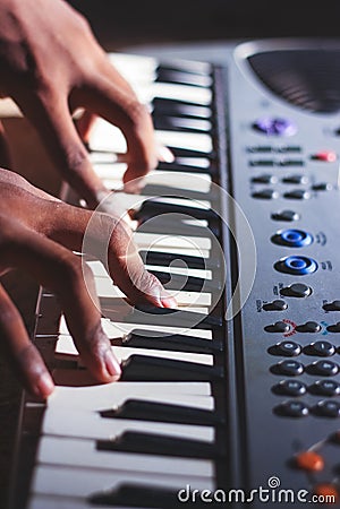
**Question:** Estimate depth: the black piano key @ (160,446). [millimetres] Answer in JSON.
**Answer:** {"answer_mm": 1003}

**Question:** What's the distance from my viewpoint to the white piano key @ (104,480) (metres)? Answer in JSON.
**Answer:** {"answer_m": 0.971}

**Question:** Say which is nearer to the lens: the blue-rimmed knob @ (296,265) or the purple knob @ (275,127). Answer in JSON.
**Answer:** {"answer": "blue-rimmed knob"}

